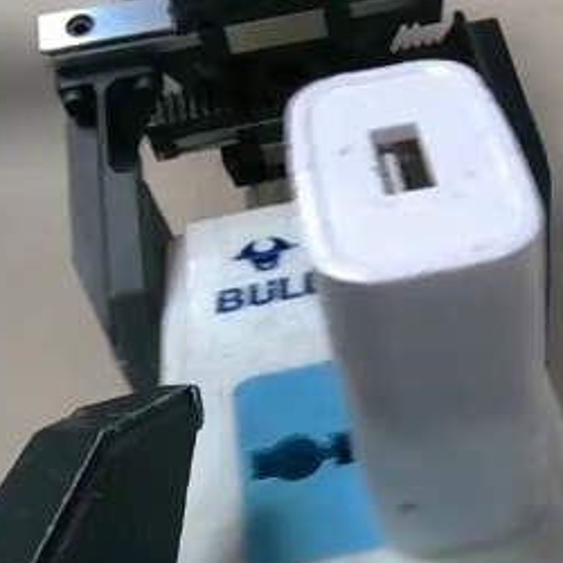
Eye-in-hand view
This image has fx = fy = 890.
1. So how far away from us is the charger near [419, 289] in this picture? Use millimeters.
89 mm
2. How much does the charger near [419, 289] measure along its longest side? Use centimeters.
6.1 cm
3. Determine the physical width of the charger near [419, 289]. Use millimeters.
23 mm
